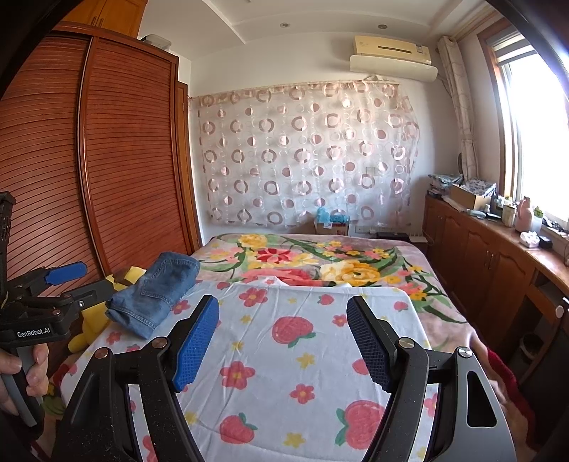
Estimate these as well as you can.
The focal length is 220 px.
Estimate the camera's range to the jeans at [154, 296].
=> 42.9 cm
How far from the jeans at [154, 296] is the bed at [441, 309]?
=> 105.1 cm
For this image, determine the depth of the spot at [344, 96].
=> 170.4 cm
